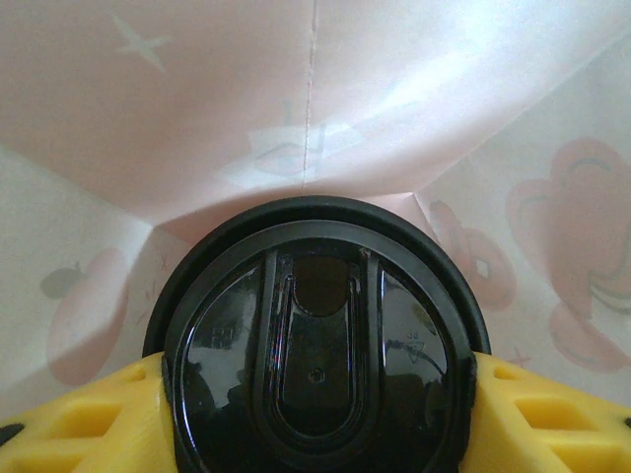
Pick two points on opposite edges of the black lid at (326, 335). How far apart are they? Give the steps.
Real size ~ 8.0 cm
Opposite edges: (147, 335), (486, 335)
Size in pixels = 486 - 147 = 339 px
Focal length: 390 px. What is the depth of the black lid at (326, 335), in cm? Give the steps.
Depth = focal length * real size / size in pixels = 390 * 8.0 / 339 = 9.2 cm
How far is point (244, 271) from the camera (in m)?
0.089
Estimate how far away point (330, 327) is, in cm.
8.8
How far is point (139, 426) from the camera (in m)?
0.069
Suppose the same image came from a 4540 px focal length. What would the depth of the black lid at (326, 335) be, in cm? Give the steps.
Depth = focal length * real size / size in pixels = 4540 * 8.0 / 339 = 107.1 cm
